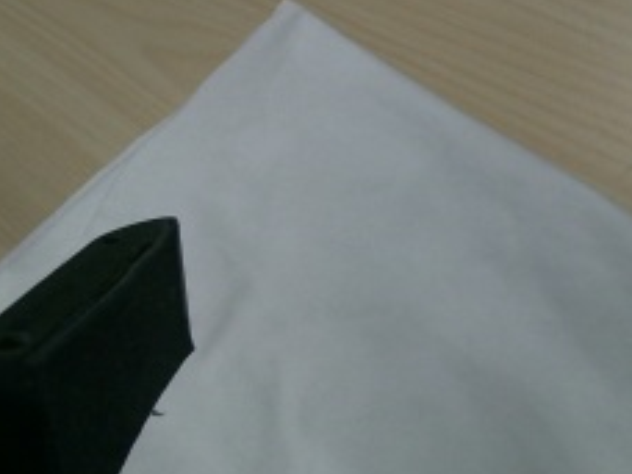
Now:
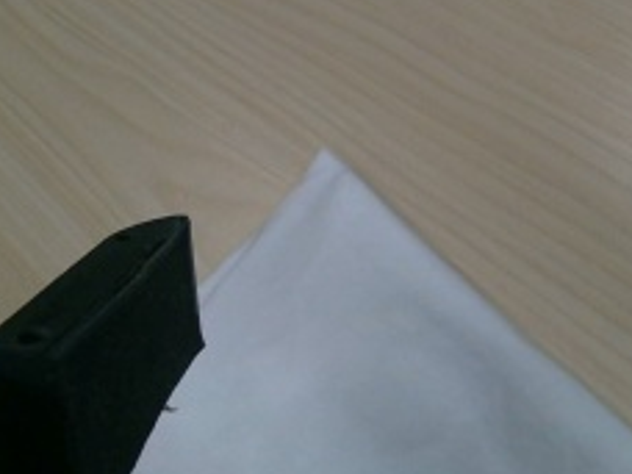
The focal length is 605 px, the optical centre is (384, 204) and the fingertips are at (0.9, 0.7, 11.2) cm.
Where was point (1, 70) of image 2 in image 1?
out of view
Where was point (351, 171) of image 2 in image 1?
[311, 13]
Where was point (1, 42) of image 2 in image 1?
out of view
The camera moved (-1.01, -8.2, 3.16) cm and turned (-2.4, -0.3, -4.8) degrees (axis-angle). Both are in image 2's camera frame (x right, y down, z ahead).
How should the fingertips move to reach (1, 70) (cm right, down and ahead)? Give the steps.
In image 1: out of view, so can't triangulate
Depth by eye ≈ 27.3 cm
Right of the camera ≈ -17.5 cm
Down from the camera ≈ -6.1 cm
From the fingertips = (right, down, depth) − fingertips = (-17.5, -6.1, 27.3) − (0.9, 0.7, 11.2) = (-18.4, -6.8, 16.1) cm
Would the fingertips close on that exact spot? no
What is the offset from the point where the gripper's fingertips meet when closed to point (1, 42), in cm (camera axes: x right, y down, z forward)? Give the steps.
In image 1: out of view, so can't triangulate
Depth by eye ≈ 28.3 cm
Right of the camera ≈ -18.1 cm
Down from the camera ≈ -7.7 cm
From the fingertips = (right, down, depth) − fingertips = (-18.1, -7.7, 28.3) − (0.9, 0.7, 11.2) = (-19.0, -8.4, 17.1) cm
Would the fingertips close on that exact spot? no
